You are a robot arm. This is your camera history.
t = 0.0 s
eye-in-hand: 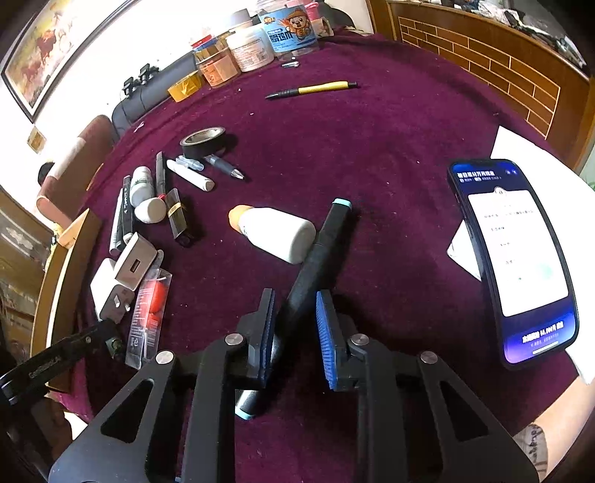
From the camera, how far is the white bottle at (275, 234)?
~13.5 centimeters.
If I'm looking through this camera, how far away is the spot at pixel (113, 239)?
~22.6 centimeters.
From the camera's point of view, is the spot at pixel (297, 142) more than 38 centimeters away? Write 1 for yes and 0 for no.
0
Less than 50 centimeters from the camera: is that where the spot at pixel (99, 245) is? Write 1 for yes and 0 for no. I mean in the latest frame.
1
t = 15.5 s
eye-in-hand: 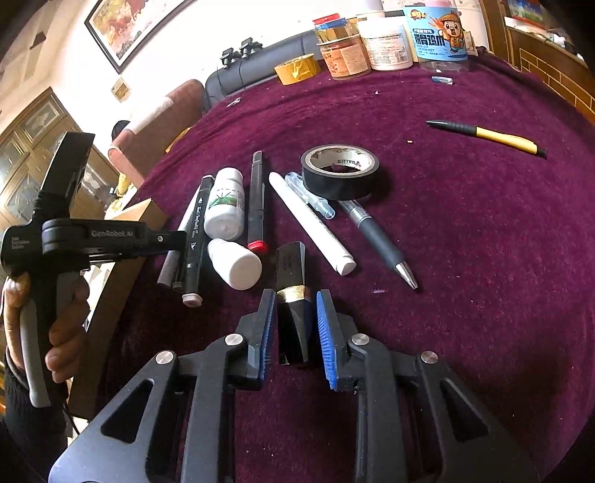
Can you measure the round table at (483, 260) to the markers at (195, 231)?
~20.8 centimeters.
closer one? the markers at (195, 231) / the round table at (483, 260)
The round table.
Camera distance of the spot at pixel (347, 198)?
~14.8 centimeters.
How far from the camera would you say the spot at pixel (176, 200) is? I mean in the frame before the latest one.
~20.0 centimeters.
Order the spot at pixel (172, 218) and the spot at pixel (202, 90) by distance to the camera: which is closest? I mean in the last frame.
The spot at pixel (172, 218).
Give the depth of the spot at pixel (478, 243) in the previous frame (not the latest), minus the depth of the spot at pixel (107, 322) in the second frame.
-7.8 centimeters.
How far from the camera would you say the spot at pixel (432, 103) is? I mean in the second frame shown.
~19.7 centimeters.
